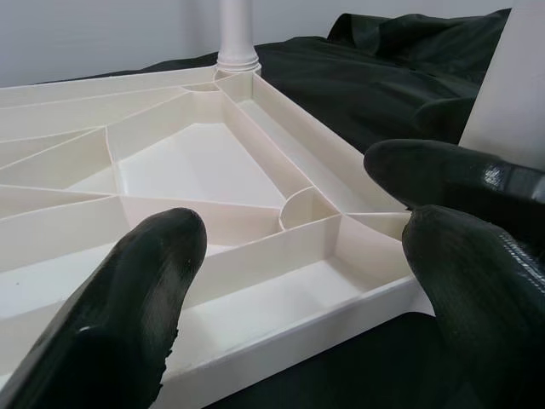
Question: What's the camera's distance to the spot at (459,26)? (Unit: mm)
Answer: 487

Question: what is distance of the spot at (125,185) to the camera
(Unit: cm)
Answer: 25.6

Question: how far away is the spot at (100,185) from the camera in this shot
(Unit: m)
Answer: 0.252

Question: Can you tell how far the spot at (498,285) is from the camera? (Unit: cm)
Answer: 6.4

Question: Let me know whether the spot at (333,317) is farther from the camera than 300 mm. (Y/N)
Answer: N

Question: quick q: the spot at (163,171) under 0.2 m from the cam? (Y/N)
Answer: N

